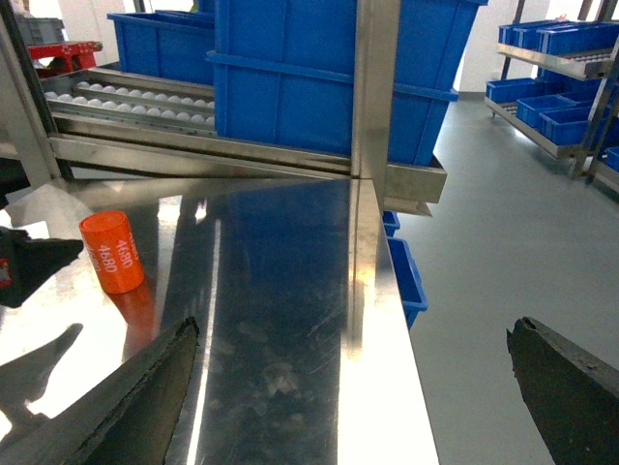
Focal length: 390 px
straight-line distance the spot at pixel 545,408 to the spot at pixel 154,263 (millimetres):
481
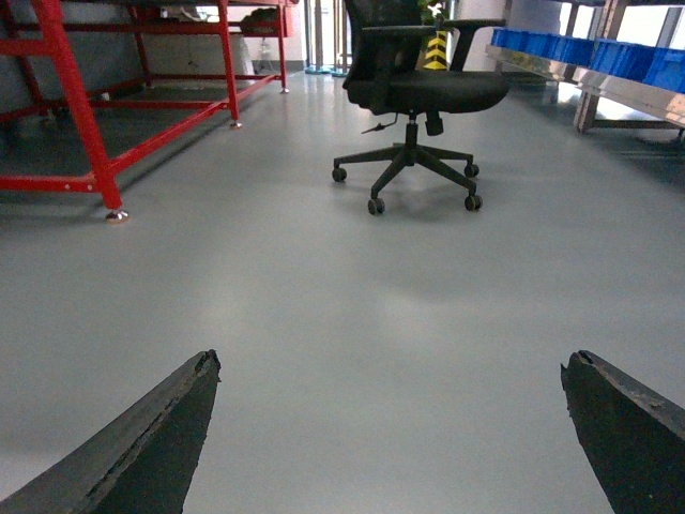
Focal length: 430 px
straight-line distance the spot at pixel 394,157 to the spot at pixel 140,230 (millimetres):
972
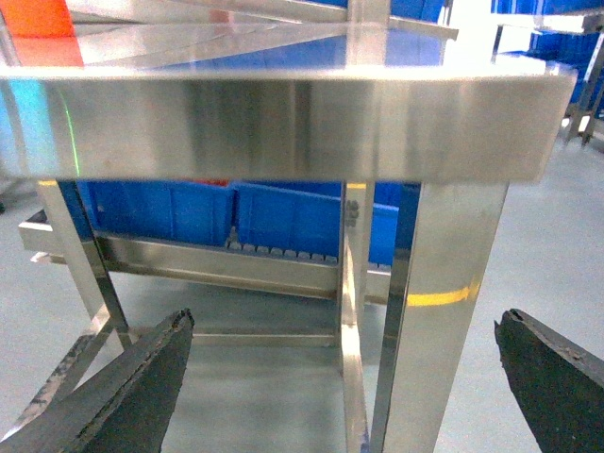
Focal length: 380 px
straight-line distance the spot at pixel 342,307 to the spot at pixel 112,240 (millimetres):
567
